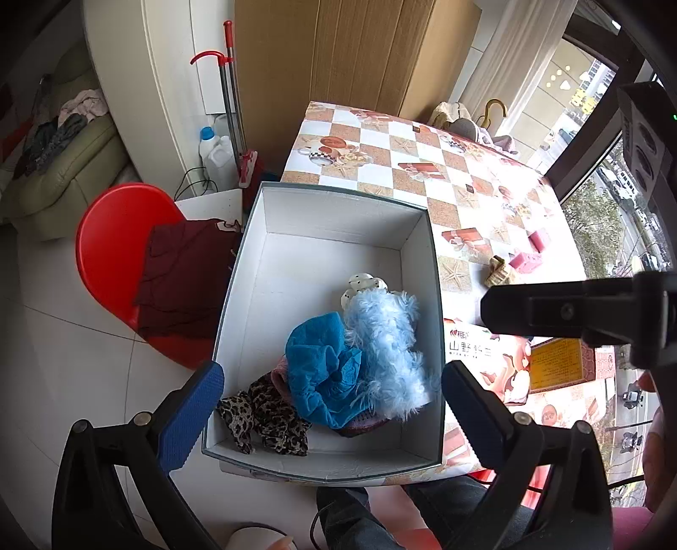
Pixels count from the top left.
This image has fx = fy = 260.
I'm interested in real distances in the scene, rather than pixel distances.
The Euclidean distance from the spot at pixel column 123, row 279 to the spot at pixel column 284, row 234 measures 44.7 centimetres.
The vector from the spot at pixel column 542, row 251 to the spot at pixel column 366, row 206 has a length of 44.8 centimetres.
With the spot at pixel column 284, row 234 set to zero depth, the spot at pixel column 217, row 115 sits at 57.3 centimetres.
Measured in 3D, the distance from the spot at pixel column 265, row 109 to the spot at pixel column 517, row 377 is 106.9 centimetres.
